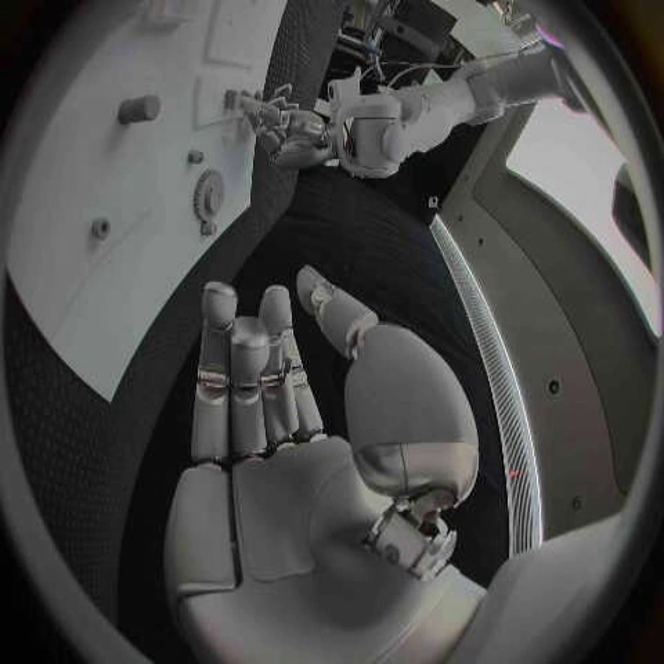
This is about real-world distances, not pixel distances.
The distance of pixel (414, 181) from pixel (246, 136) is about 3.37 meters.
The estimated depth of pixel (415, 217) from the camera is 2.94 meters.
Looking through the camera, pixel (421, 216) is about 2.91 meters away.
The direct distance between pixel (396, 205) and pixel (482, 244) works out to 1.56 meters.
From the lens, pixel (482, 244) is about 2.00 meters away.
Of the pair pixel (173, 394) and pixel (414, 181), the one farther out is pixel (414, 181).
